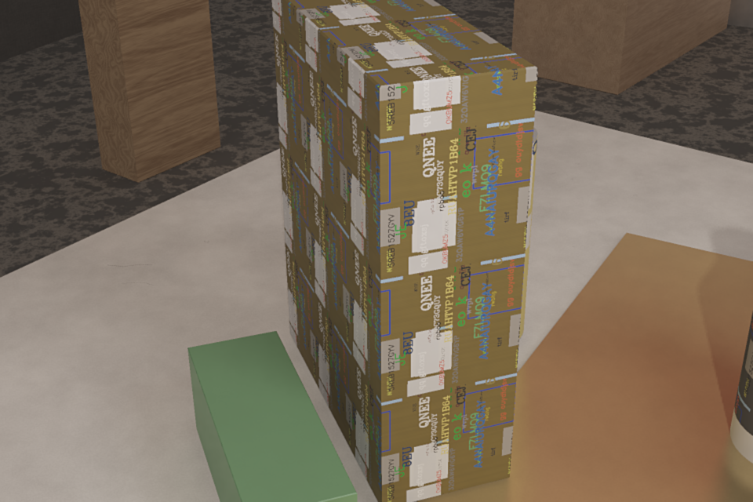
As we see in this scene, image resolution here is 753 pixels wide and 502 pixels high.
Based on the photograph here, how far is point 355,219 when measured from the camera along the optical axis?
0.453 metres

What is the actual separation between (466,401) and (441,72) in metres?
0.157

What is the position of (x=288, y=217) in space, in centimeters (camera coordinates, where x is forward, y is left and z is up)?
(57.9, 4.9, 1.8)

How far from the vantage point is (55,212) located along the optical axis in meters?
2.500

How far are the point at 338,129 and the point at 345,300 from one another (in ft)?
0.277

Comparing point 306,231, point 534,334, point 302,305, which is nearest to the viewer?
point 306,231

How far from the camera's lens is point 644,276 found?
686mm

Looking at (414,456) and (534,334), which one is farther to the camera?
(534,334)

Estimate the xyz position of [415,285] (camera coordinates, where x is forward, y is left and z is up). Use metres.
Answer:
(0.440, -0.016, -0.014)

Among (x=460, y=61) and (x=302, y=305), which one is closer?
(x=460, y=61)

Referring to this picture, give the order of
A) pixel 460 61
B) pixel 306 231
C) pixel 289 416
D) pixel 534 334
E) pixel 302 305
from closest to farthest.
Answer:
pixel 460 61
pixel 289 416
pixel 306 231
pixel 302 305
pixel 534 334

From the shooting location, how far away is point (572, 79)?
3260mm

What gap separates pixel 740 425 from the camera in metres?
0.525

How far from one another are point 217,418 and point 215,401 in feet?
0.044

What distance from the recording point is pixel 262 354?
0.517 m

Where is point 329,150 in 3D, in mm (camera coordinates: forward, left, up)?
(474, 21, 46)

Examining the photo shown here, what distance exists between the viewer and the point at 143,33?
99.08 inches

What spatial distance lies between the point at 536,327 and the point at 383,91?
0.923 ft

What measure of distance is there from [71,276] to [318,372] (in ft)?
0.711

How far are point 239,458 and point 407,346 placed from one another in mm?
86

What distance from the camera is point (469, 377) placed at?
47.4cm

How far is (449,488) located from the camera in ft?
1.643
